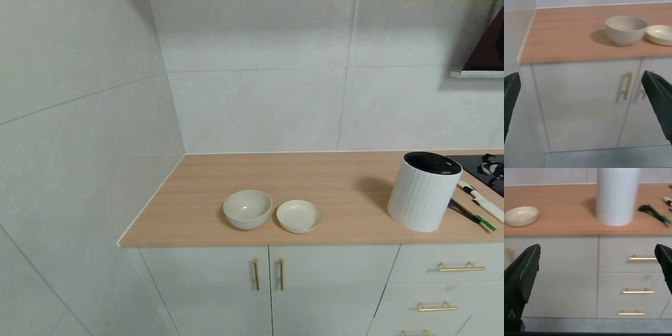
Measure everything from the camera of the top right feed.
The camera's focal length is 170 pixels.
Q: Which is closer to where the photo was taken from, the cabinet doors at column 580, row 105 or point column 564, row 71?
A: Point column 564, row 71.
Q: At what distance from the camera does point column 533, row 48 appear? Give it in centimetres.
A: 55.8 centimetres.
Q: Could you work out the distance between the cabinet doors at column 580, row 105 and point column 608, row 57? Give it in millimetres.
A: 268 millimetres.
